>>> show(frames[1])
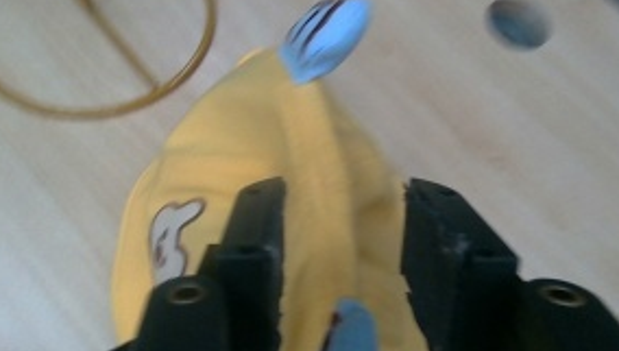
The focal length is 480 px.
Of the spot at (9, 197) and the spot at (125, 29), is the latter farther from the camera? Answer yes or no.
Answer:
Yes.
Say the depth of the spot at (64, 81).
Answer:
Approximately 292 millimetres.
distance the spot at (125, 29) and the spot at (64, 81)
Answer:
Approximately 53 millimetres.
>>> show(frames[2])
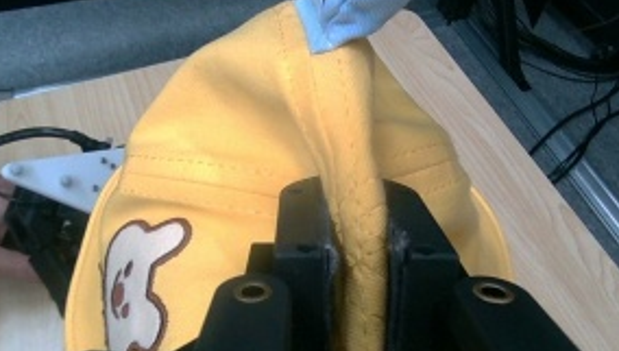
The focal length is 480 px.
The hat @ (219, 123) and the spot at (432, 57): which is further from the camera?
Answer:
The spot at (432, 57).
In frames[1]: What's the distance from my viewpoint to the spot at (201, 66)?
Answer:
Approximately 311 millimetres.
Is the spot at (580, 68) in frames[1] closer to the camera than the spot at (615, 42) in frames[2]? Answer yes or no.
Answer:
Yes.
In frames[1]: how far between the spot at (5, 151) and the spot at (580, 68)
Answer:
Approximately 393 millimetres.
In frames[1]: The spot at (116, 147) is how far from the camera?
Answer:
Approximately 281 millimetres.
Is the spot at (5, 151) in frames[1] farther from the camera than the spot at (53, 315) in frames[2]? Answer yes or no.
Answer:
No.
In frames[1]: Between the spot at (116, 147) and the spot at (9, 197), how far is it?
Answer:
Approximately 64 millimetres.
